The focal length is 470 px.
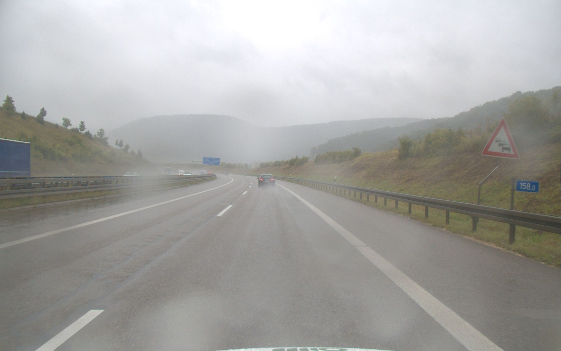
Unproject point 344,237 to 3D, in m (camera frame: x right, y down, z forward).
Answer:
(1.47, 1.50, 11.57)

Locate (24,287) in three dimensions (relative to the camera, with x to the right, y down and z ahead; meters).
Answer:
(-3.43, 1.44, 6.21)

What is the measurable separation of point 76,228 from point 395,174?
32356 millimetres

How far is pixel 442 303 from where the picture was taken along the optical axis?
5750 mm

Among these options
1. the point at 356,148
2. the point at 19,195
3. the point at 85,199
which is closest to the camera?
the point at 19,195

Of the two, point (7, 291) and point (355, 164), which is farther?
point (355, 164)

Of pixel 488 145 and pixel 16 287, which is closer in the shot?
pixel 16 287

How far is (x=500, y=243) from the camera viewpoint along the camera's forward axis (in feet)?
35.7

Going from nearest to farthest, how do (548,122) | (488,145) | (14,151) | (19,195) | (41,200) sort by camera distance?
(488,145), (19,195), (41,200), (548,122), (14,151)

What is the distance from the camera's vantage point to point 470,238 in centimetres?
1179

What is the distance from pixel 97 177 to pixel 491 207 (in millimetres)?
28273

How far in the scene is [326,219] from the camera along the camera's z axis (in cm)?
1619

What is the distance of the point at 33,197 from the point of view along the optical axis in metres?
20.6

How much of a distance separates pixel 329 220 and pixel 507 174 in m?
6.22

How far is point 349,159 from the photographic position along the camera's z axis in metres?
76.7

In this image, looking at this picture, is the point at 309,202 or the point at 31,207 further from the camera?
the point at 309,202

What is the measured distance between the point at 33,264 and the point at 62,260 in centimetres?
44

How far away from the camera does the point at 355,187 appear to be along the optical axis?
4713 cm

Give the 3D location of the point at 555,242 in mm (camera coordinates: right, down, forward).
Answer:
(7123, 1741, 12404)

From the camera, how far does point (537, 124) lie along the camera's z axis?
24.1 meters

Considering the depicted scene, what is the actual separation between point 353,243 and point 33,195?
15902mm

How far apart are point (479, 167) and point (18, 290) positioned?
11.3 metres

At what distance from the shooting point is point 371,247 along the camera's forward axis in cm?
984
